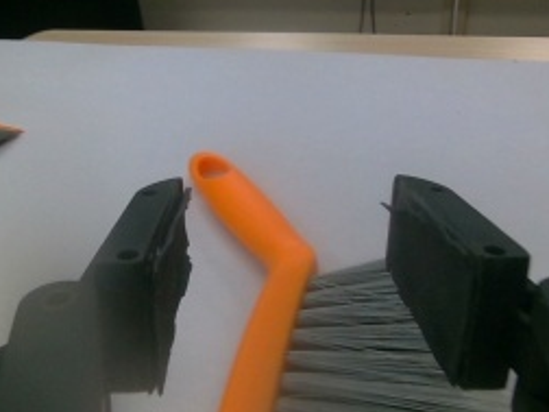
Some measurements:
- What is the distance between the camera and the orange hand brush at <264, 251>? Measure in cm. Answer in JSON.
- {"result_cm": 20.3}
- depth check: the spot at pixel <454, 14> vs the spot at pixel <99, 223>, which is farther
Answer in JSON.
- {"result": "spot at pixel <454, 14>"}
- Could you estimate how far the spot at pixel <537, 356> is from the camera? Measure in cm. Answer in JSON.
- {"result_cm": 7.0}
